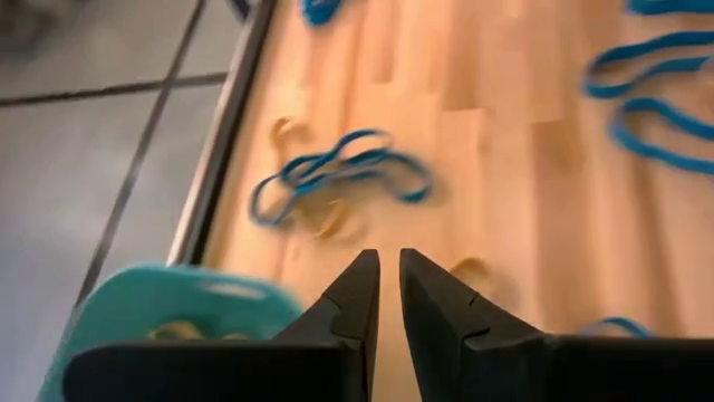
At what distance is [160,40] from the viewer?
227.0cm

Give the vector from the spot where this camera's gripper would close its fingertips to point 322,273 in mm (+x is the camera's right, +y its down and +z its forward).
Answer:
(-43, 44, 222)

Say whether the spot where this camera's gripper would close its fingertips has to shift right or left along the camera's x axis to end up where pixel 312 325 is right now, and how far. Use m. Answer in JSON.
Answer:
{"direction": "left", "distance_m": 0.018}

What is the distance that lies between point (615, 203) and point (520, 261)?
8.7 cm

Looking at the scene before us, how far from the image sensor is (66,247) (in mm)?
1749

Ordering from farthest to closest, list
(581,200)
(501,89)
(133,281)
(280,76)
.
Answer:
1. (280,76)
2. (501,89)
3. (581,200)
4. (133,281)

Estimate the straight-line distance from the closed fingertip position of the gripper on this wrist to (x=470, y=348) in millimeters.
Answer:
54

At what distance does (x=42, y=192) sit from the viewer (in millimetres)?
1980

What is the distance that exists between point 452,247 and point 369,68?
23.1 centimetres

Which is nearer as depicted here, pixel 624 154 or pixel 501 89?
pixel 624 154

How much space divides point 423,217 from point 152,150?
1.915 m

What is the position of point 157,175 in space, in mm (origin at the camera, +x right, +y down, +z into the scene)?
(-985, -138, 1757)

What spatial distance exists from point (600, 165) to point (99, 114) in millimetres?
2580

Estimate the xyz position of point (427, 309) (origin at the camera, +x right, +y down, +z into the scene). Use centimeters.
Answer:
(1.4, 2.2, 7.6)

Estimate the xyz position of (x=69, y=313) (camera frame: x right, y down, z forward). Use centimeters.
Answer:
(-127.2, 47.9, 157.0)

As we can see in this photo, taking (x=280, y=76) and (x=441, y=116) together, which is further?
(x=280, y=76)

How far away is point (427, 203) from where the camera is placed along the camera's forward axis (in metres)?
0.329

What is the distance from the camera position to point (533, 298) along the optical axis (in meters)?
0.273

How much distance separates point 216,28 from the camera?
2.129 m

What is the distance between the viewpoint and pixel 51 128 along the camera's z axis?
2.220m

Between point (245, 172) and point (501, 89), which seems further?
point (245, 172)

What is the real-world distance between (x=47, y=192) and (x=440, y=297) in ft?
8.439

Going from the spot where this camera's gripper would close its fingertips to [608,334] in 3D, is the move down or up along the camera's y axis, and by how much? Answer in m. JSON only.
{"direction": "down", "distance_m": 0.071}

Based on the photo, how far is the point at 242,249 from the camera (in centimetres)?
36.8

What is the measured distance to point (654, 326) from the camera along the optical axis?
244 mm

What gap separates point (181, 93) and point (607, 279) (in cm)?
217.0

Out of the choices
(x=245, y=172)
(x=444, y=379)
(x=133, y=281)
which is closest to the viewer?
(x=444, y=379)
